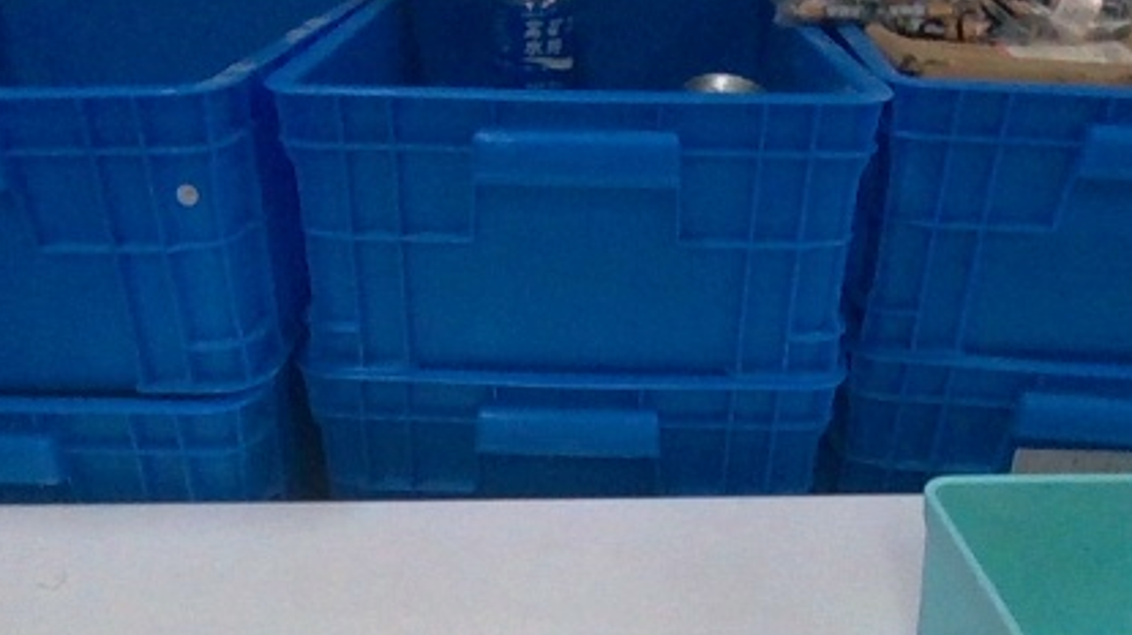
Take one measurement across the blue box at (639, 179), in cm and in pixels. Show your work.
True size: about 28.9 cm
Opposite edges: (297, 176), (856, 181)
Size in pixels = sqrt((856 - 297)^2 + (181 - 176)^2) = 559 px
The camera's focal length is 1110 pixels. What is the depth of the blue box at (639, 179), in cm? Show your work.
Distance = focal length * true size / size in pixels = 1110 * 28.9 / 559 = 57.4 cm
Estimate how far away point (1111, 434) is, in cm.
65.4
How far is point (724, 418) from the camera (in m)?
0.633
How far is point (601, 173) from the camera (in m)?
0.546
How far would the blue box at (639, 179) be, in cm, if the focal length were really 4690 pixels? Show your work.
Distance = focal length * true size / size in pixels = 4690 * 28.9 / 559 = 242.5 cm
